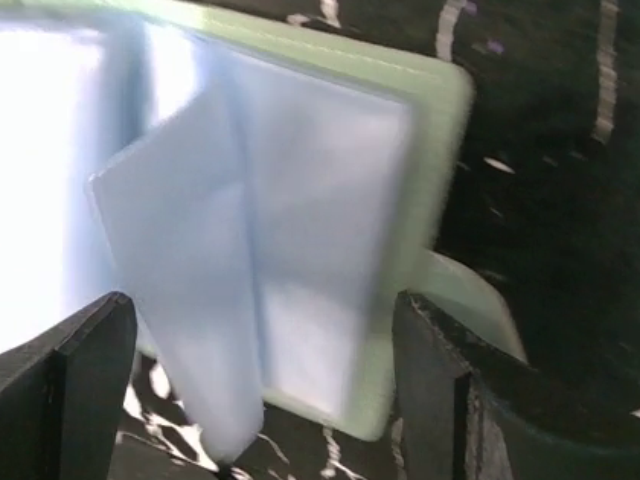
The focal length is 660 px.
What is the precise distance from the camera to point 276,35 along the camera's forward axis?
13.7 cm

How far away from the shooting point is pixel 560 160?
127mm

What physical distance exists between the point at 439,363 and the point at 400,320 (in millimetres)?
37

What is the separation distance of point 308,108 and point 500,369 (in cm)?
6.9

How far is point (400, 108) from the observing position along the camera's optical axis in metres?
0.134

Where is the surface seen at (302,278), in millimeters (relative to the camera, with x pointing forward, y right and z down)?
(160, -4, 9)

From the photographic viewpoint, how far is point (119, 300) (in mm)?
136

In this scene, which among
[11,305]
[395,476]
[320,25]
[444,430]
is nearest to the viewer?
[444,430]

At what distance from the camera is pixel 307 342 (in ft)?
0.559

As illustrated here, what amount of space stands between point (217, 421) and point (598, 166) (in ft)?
0.365

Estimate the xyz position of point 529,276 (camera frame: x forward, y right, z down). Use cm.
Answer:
(14.2, 4.4, 0.8)

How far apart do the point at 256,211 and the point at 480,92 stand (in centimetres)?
5.7

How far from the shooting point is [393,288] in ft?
0.510

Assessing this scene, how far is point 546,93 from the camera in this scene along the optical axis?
12.2cm

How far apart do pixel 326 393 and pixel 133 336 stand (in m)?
0.057

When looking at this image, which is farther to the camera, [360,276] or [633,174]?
[360,276]

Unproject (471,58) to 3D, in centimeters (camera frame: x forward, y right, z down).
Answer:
(12.4, 2.8, -3.4)

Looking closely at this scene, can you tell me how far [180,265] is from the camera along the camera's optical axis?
14.6cm

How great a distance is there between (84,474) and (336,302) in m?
0.071

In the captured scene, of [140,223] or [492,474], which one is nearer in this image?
[492,474]

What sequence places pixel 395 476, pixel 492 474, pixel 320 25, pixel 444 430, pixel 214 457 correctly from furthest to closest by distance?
pixel 214 457
pixel 395 476
pixel 320 25
pixel 444 430
pixel 492 474

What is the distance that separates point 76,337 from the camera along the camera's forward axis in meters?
0.111

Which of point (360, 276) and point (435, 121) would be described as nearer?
point (435, 121)
